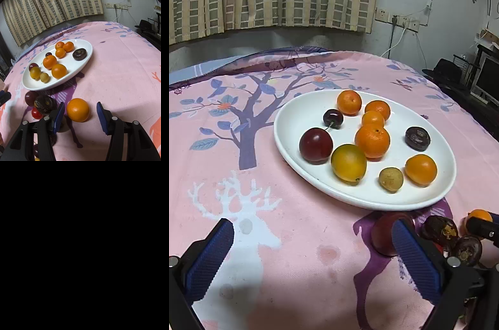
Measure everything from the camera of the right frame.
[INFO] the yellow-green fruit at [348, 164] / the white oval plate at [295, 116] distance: 0.128 m
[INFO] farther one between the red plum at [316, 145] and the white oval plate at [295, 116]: the white oval plate
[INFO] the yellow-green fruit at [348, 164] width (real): 0.041 m
